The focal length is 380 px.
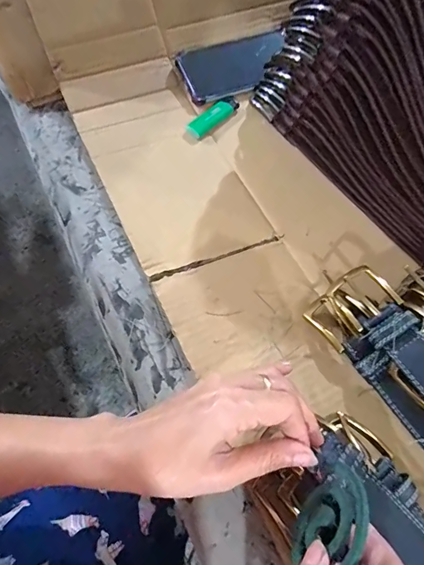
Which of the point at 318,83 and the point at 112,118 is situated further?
the point at 112,118

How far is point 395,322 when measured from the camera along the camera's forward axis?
1.045 ft

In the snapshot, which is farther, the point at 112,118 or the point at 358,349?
the point at 112,118

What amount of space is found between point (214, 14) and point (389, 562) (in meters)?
0.62

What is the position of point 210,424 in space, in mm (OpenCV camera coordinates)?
(-1, 82, 222)

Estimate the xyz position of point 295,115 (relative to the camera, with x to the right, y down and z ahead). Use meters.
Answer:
(0.101, -0.201, 0.461)

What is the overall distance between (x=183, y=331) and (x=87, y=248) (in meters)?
0.14

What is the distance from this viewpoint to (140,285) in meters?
0.37

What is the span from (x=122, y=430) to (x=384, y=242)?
0.34 metres

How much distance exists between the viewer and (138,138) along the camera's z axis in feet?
1.54

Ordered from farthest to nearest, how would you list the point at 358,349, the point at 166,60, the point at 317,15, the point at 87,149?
the point at 166,60 → the point at 87,149 → the point at 317,15 → the point at 358,349

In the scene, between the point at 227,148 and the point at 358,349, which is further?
the point at 227,148

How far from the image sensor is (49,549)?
33.5 centimetres

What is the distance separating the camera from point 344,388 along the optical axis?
0.34m

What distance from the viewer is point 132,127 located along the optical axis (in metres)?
0.48

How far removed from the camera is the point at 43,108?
493 mm

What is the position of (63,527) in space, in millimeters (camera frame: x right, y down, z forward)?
(-136, 224, 349)

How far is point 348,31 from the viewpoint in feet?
1.21

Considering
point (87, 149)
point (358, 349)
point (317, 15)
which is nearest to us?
point (358, 349)

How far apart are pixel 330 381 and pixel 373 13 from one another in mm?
338

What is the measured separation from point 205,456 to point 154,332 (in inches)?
5.76

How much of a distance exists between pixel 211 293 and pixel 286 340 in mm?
82

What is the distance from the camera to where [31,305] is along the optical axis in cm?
124.4
